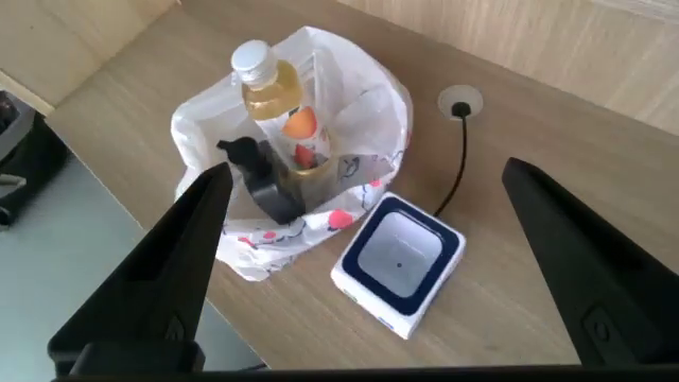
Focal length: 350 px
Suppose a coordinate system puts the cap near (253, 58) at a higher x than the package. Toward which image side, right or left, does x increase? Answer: left
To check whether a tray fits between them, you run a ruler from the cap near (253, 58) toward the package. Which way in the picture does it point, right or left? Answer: right
